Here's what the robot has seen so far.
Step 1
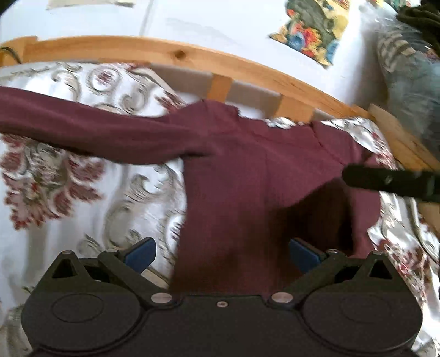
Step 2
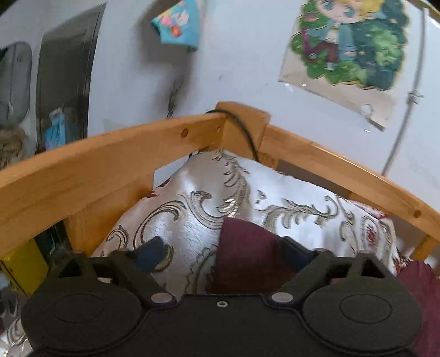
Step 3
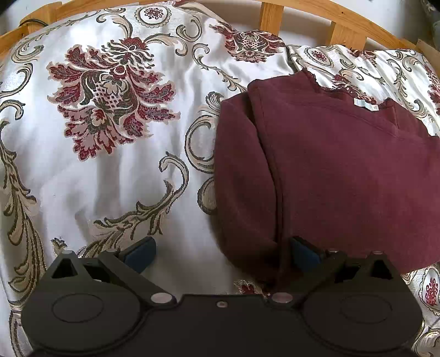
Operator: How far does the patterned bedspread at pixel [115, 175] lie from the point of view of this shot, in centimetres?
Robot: 16.5 centimeters
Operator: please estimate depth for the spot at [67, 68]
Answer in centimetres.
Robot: 14.9 centimeters
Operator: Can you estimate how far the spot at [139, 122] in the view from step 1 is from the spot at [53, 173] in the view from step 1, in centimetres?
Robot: 14.6 centimeters
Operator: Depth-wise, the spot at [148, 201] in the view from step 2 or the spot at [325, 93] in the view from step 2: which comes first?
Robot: The spot at [148, 201] in the view from step 2
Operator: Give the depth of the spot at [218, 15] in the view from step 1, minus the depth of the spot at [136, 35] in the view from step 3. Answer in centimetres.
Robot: 14.9 centimeters
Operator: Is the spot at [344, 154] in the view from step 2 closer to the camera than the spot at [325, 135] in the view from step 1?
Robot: Yes
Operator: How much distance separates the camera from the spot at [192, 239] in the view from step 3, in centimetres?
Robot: 16.3 centimeters
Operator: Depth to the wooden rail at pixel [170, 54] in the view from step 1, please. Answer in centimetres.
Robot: 35.9 centimeters
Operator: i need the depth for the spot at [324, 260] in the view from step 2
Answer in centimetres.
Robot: 8.5 centimeters
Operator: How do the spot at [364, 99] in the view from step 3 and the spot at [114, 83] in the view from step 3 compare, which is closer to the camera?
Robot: The spot at [114, 83] in the view from step 3
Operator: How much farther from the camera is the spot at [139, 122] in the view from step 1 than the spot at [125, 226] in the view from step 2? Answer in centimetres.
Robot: 9.8 centimeters
